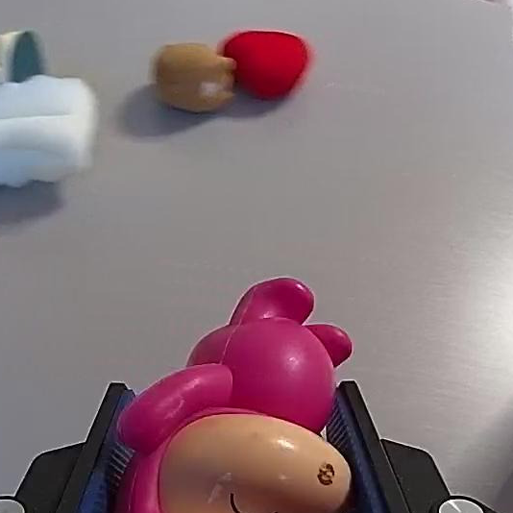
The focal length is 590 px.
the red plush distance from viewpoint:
0.280 m
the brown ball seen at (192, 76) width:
0.037 m
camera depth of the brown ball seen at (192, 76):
0.265 m
